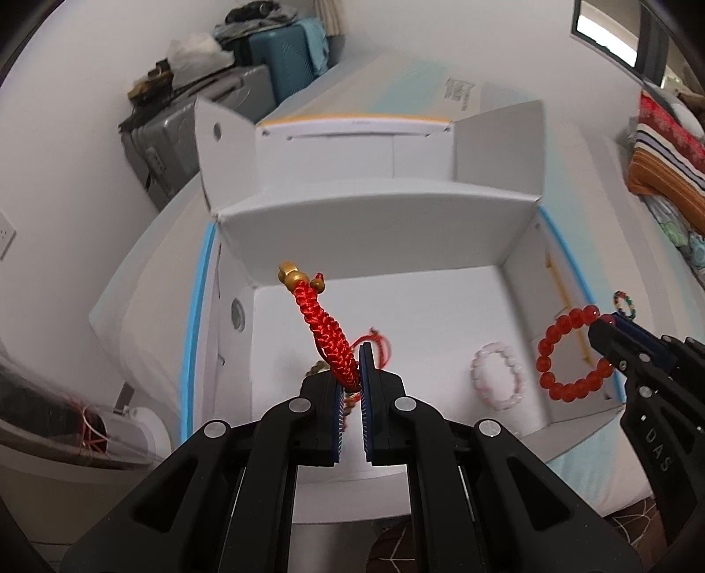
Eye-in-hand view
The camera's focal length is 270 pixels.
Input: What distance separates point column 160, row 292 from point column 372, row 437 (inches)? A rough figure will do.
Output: 14
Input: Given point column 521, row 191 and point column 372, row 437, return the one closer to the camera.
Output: point column 372, row 437
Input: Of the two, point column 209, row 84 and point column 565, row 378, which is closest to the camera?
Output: point column 565, row 378
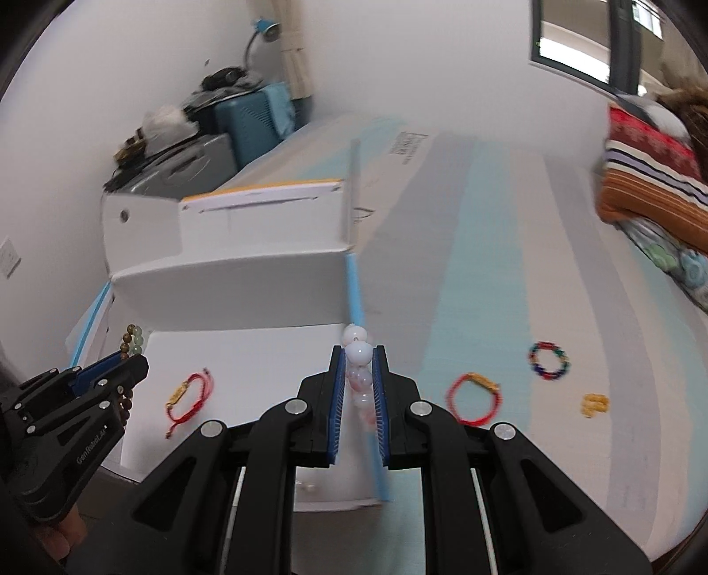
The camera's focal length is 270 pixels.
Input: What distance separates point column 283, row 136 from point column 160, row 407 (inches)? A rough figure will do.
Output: 43
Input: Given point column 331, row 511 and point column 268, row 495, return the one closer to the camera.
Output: point column 268, row 495
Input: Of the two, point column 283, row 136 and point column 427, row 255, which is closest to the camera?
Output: point column 427, row 255
